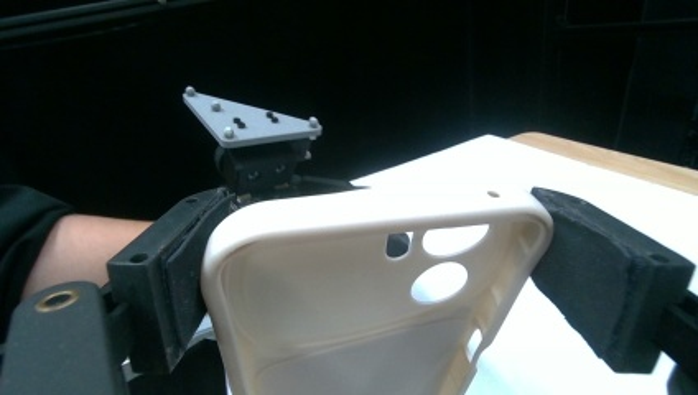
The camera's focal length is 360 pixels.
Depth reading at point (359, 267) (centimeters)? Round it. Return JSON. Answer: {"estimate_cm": 8}
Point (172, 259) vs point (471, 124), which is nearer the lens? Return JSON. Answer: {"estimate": "point (172, 259)"}
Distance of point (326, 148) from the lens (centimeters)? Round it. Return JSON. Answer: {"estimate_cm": 125}
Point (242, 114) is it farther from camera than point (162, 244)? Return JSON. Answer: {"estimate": true}
